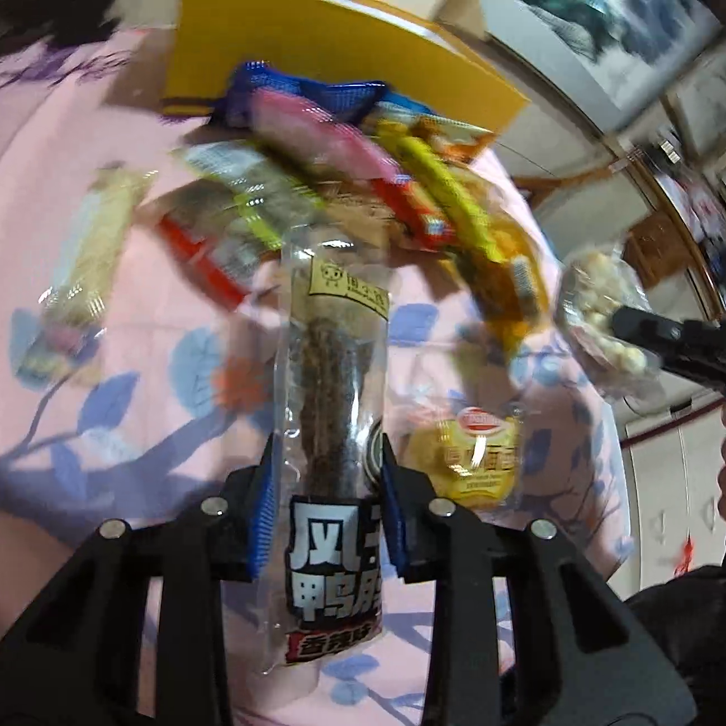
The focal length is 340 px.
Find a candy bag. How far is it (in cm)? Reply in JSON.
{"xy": [321, 588], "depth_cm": 8.3}
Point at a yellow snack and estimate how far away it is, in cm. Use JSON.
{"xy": [467, 454], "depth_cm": 14.7}
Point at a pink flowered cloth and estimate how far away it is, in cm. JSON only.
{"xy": [166, 444], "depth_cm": 13.4}
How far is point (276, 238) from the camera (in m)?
0.148
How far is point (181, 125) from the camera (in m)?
0.208
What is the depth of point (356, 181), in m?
0.170
